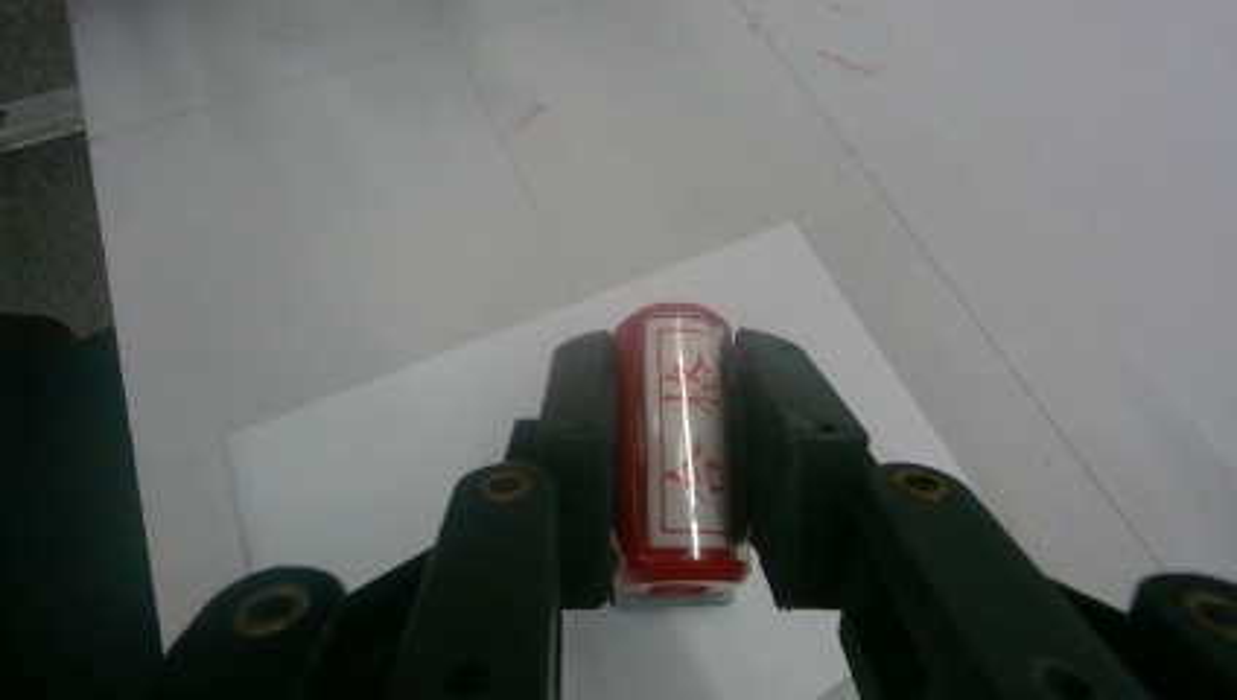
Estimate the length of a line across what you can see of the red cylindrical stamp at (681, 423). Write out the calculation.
Actual size ≈ 4.3 cm
Endpoints: (681, 304), (681, 602)
Apparent size = 602 - 304 = 298 px
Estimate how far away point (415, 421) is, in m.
0.15
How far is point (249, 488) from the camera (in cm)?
13.9
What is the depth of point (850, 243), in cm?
17.1
